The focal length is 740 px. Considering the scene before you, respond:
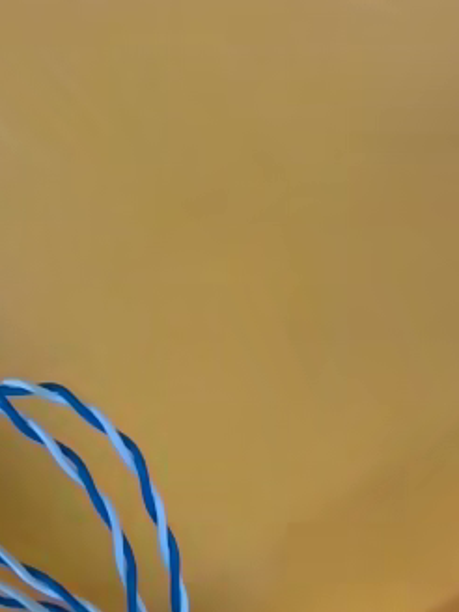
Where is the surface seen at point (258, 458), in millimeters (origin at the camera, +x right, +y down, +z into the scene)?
(7, 39, 187)

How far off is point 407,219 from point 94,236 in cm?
7.0

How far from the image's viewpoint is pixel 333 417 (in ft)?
0.61

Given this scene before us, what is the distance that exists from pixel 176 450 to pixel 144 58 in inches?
3.61

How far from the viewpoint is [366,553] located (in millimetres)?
199

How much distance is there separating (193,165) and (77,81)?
0.097ft

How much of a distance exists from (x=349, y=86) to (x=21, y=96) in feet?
0.23

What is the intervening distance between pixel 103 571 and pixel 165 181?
0.349 feet

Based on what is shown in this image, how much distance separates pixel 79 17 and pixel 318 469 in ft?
0.39

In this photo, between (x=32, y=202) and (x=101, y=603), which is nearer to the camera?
(x=32, y=202)

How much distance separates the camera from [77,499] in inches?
7.38

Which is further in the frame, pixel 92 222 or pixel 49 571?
pixel 49 571

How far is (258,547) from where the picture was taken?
196mm

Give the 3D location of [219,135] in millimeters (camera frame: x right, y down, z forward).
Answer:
(-2, -36, 163)

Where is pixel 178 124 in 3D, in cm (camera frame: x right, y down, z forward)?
(-1.1, -3.8, 16.2)

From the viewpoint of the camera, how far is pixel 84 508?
0.19 metres

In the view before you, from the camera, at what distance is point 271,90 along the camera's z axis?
162 mm

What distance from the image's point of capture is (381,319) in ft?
0.59

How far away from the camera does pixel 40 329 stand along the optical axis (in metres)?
0.17

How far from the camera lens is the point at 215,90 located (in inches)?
6.33
